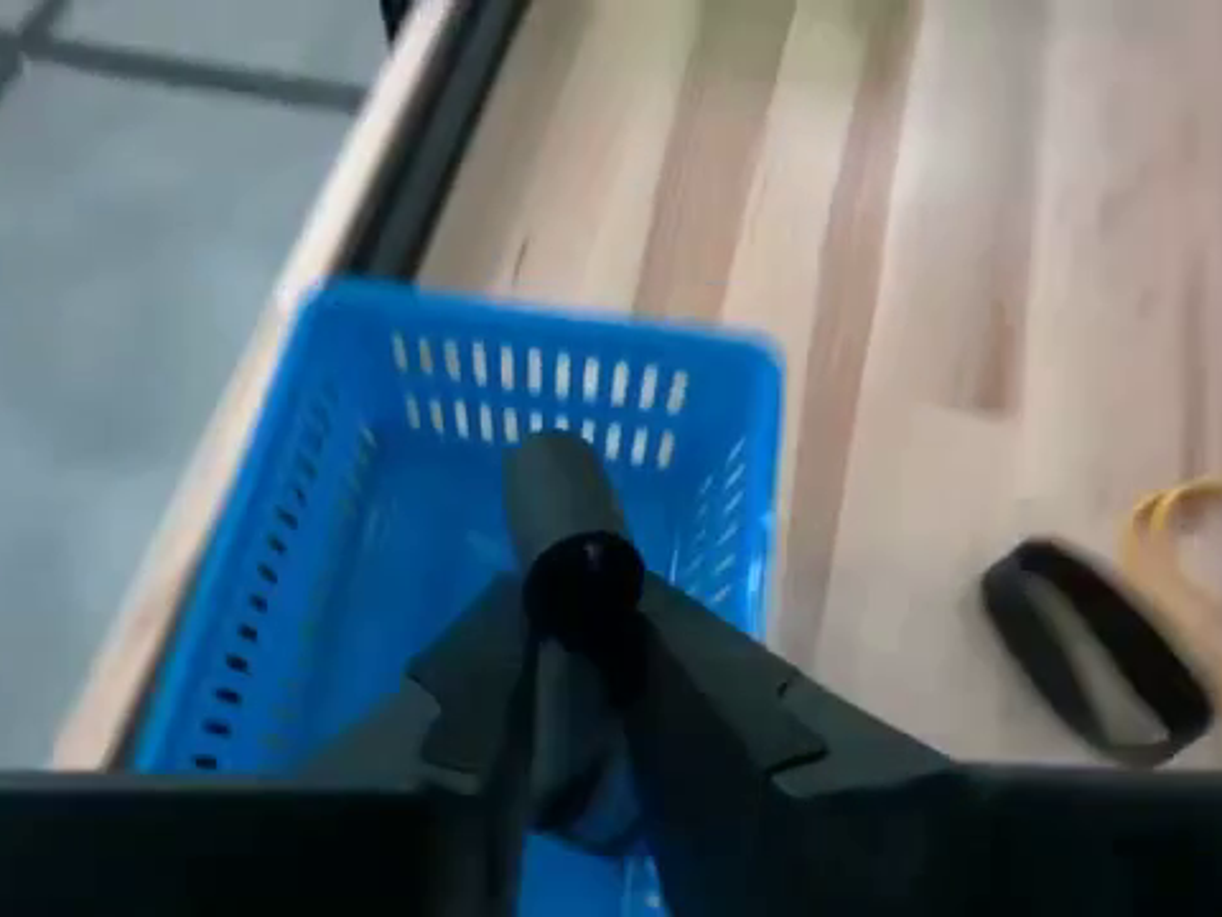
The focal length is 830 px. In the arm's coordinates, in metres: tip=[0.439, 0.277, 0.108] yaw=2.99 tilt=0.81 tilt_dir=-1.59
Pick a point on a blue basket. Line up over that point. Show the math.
Blue basket: pixel (357, 548)
Going straight down, the gripper lands at: (583, 609)
Error right in the picture ≈ -0.066 m
Error up in the picture ≈ 0.049 m
Picture right, in the arm's axes = (cos(yaw), sin(yaw)) = (cos(2.99), sin(2.99)) = (-0.989, 0.151)
Picture up, in the arm's axes = (-sin(yaw), cos(yaw)) = (-0.151, -0.989)
Move = error right × picture right + error up × picture up = -0.066 × (-0.989, 0.151) + 0.049 × (-0.151, -0.989) = (0.058, -0.058) m
Goal = tip + move = (0.439, 0.277) + (0.058, -0.058) = (0.497, 0.219) m
Length of the move = √(0.058² + (-0.058)²) = 0.082 m
Lined up to begin with (within 0.02 m)? 0.082 ≥ 0.02, so no
